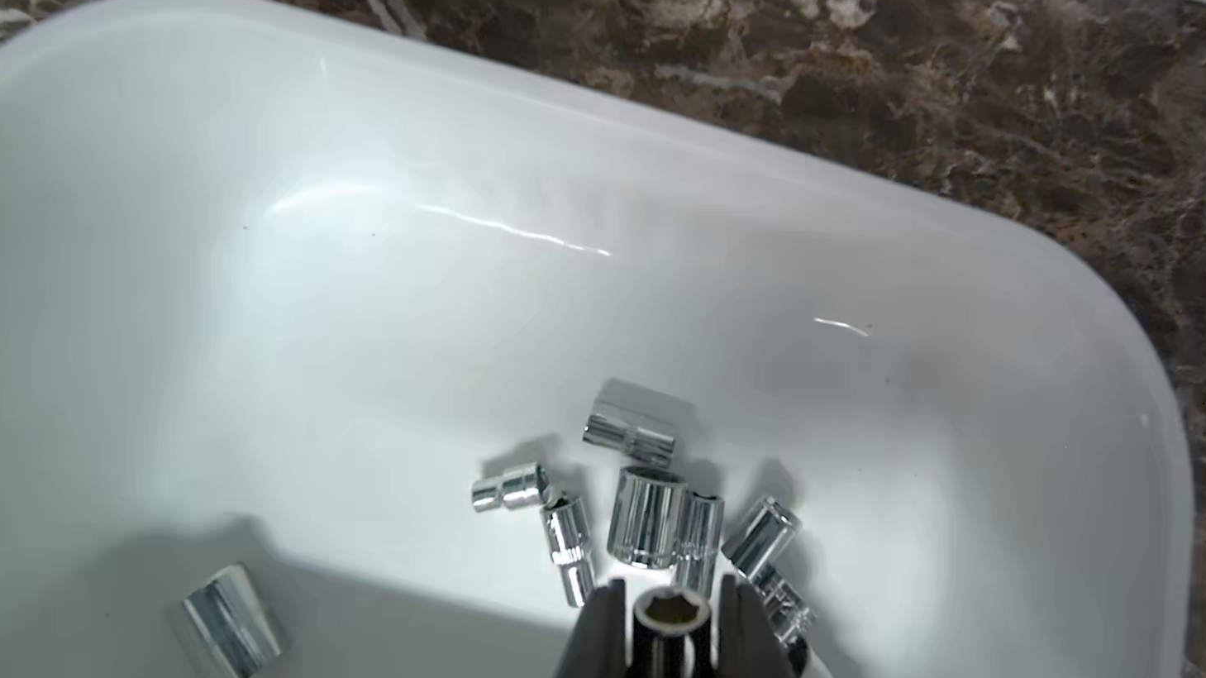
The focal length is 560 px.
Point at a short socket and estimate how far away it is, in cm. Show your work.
Pixel: (642, 536)
Opposite edges: (613, 512), (677, 522)
Size in pixels = sqrt((677 - 613)**2 + (522 - 512)**2) = 65 px
Real size ~ 1.8 cm
Distance = focal length * real size / size in pixels = 560 * 1.8 / 65 = 15.5 cm
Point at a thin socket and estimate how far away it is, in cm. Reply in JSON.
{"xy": [769, 526], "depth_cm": 15.9}
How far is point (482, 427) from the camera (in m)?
0.160
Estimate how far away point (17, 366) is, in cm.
12.2
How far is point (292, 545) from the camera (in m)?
0.153
